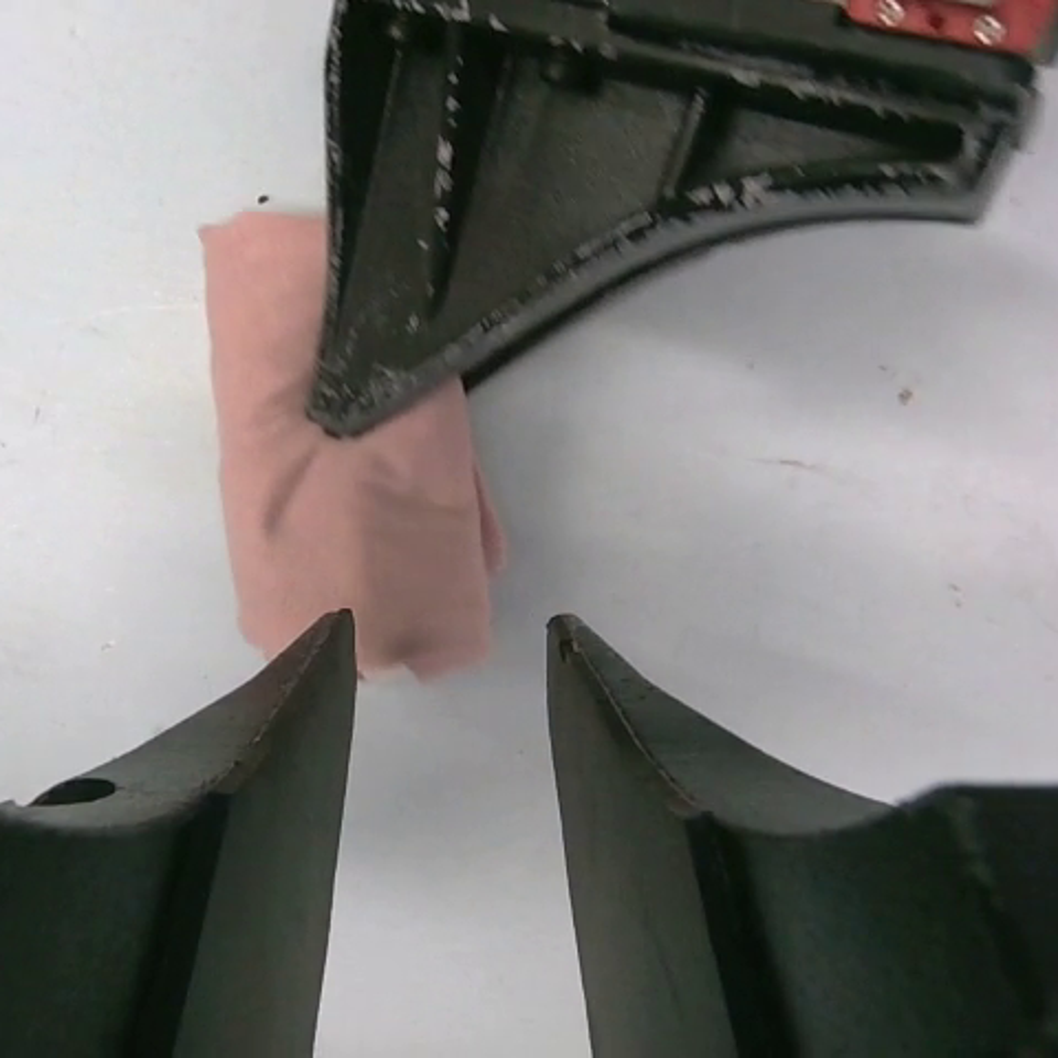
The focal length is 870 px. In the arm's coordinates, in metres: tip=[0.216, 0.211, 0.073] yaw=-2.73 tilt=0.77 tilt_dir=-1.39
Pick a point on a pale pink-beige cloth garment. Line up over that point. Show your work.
Pale pink-beige cloth garment: at (373, 523)
Going straight down, the gripper lands at: (423, 600)
Offset right in the picture ~ -0.010 m
Offset up in the picture ~ 0.015 m
Picture right, in the arm's axes = (cos(yaw), sin(yaw)) = (cos(-2.73), sin(-2.73)) = (-0.916, -0.400)
Picture up, in the arm's axes = (-sin(yaw), cos(yaw)) = (0.400, -0.916)
Move = offset right * picture right + offset up * picture up = -0.010 * (-0.916, -0.400) + 0.015 * (0.400, -0.916) = (0.015, -0.010) m
Target = tip + move = (0.216, 0.211) + (0.015, -0.010) = (0.231, 0.201) m
Distance to move = sqrt(0.015**2 + (-0.010)**2) = 0.018 m
Lined up before moving (within 0.02 m)? 0.018 < 0.02, so yes
